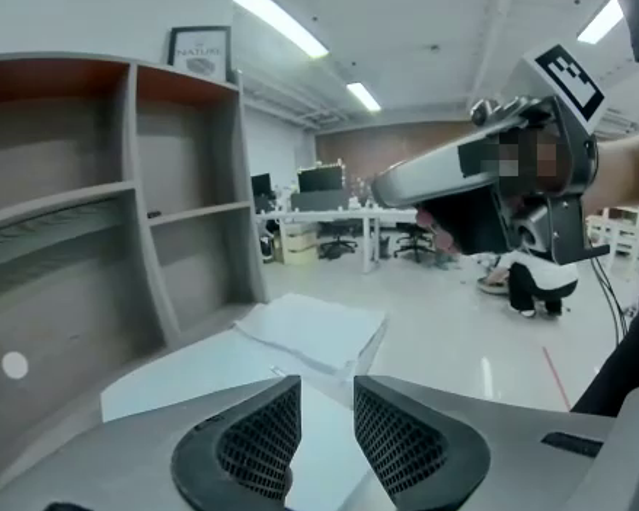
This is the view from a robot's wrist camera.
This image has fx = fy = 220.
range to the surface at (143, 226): 0.31 m.
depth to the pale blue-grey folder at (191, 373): 0.28 m.
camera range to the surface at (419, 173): 0.12 m.
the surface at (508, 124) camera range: 0.09 m.
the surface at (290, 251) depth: 3.21 m.
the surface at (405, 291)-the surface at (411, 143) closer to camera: The surface at (405, 291).
